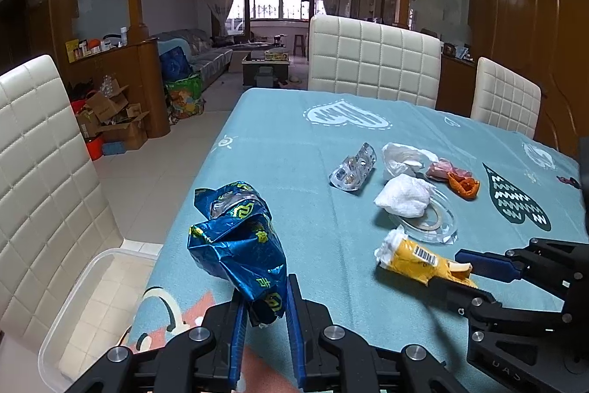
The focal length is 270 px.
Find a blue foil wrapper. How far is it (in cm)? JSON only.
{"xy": [238, 246], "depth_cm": 9.8}
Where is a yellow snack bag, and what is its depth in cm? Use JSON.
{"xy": [399, 254], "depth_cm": 17.3}
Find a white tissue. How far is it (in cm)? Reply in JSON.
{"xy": [404, 197], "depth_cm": 23.0}
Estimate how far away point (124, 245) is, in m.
0.627
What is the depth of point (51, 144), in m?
0.364
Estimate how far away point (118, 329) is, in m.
0.454
